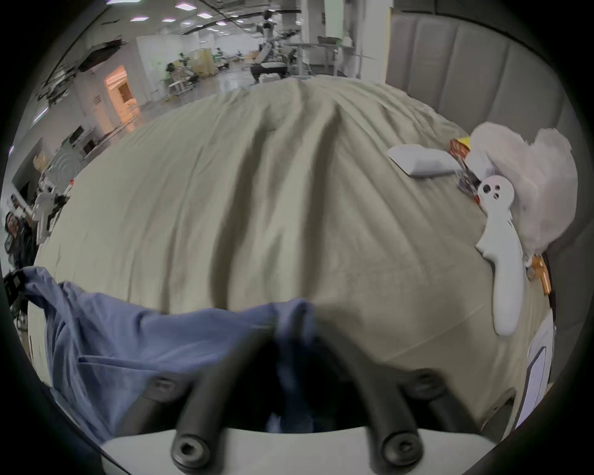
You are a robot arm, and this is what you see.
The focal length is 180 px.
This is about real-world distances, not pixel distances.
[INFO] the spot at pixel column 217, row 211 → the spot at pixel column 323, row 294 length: 11.6 centimetres
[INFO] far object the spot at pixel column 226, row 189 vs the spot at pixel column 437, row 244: the spot at pixel column 226, row 189
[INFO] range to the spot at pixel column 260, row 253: 12.7 centimetres
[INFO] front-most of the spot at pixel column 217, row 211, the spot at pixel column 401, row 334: the spot at pixel column 401, row 334
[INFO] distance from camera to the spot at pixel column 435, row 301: 10.5 centimetres
